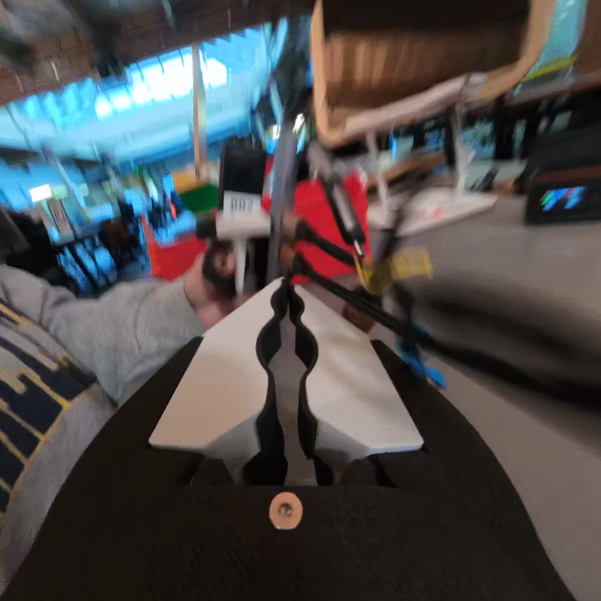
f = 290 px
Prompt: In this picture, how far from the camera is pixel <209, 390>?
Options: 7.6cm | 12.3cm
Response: 7.6cm

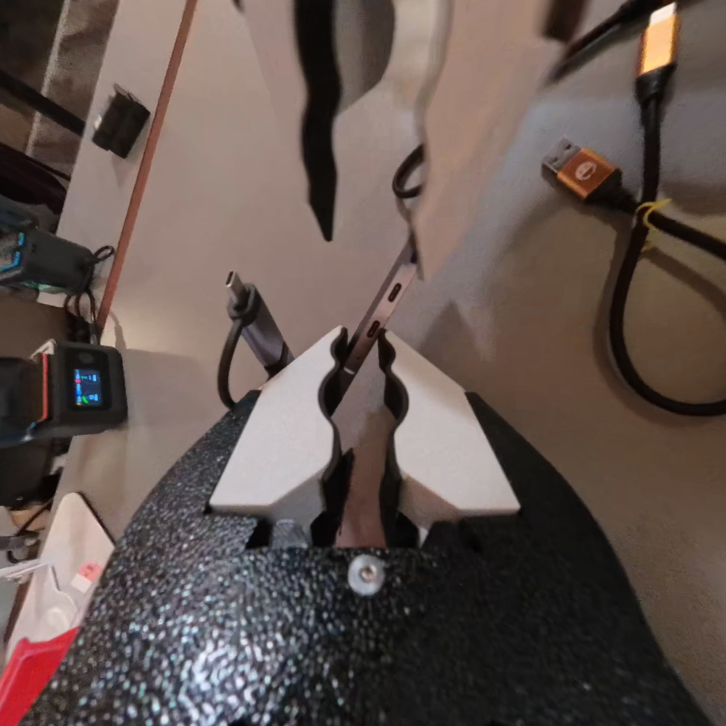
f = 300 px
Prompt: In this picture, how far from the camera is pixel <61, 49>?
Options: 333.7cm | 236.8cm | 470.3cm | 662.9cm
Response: 236.8cm

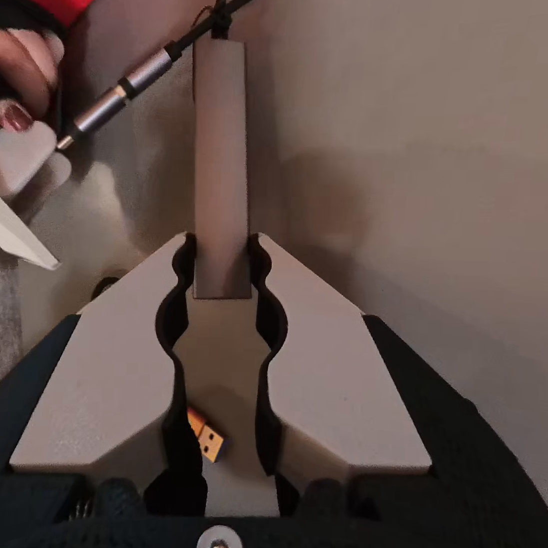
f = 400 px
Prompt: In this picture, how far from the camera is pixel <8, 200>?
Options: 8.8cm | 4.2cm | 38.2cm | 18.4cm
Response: 18.4cm

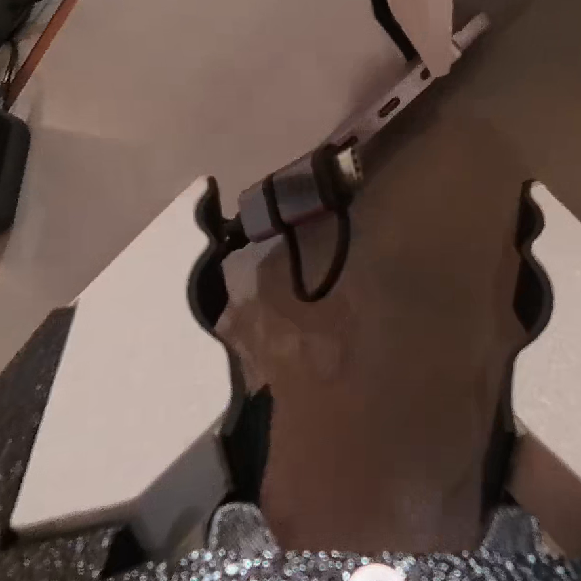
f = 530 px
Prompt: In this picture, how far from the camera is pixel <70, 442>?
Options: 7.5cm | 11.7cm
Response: 7.5cm

